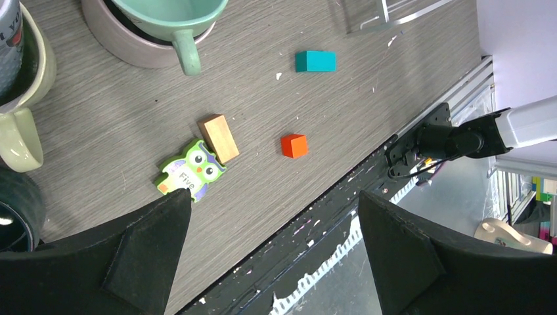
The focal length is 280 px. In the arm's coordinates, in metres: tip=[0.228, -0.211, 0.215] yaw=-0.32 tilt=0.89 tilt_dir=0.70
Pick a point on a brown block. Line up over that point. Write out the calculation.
Brown block: pixel (213, 126)
Spot straight below the gripper: (182, 154)
Error right in the image ≈ 0.031 m
Error up in the image ≈ 0.029 m
Image right, in the arm's axes = (cos(yaw), sin(yaw)) = (cos(-0.32), sin(-0.32)) = (0.949, -0.315)
Image up, in the arm's axes = (-sin(yaw), cos(yaw)) = (0.315, 0.949)
Move = error right × image right + error up × image up = 0.031 × (0.949, -0.315) + 0.029 × (0.315, 0.949) = (0.039, 0.018) m
Goal = tip + move = (0.228, -0.211) + (0.039, 0.018) = (0.267, -0.193) m
Distance to move = √(0.039² + 0.018²) = 0.043 m
Already lined up (within 0.02 m)? 0.043 ≥ 0.02, so no
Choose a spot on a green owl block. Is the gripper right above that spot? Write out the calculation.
Green owl block: pixel (194, 168)
Spot straight below the gripper: (182, 154)
Error right in the image ≈ 0.011 m
Error up in the image ≈ -0.017 m
Image right, in the arm's axes = (cos(yaw), sin(yaw)) = (cos(-0.32), sin(-0.32)) = (0.949, -0.315)
Image up, in the arm's axes = (-sin(yaw), cos(yaw)) = (0.315, 0.949)
Move = error right × image right + error up × image up = 0.011 × (0.949, -0.315) + (-0.017) × (0.315, 0.949) = (0.005, -0.020) m
Goal = tip + move = (0.228, -0.211) + (0.005, -0.020) = (0.233, -0.231) m
Distance to move = √(0.005² + (-0.020)²) = 0.021 m
Lined up (within 0.02 m)? 0.021 ≥ 0.02, so no
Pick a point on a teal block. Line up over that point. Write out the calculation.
Teal block: pixel (314, 62)
Spot straight below the gripper: (182, 154)
Error right in the image ≈ 0.165 m
Error up in the image ≈ 0.108 m
Image right, in the arm's axes = (cos(yaw), sin(yaw)) = (cos(-0.32), sin(-0.32)) = (0.949, -0.315)
Image up, in the arm's axes = (-sin(yaw), cos(yaw)) = (0.315, 0.949)
Move = error right × image right + error up × image up = 0.165 × (0.949, -0.315) + 0.108 × (0.315, 0.949) = (0.191, 0.051) m
Goal = tip + move = (0.228, -0.211) + (0.191, 0.051) = (0.419, -0.160) m
Distance to move = √(0.191² + 0.051²) = 0.198 m
Already lined up (within 0.02 m)? 0.198 ≥ 0.02, so no
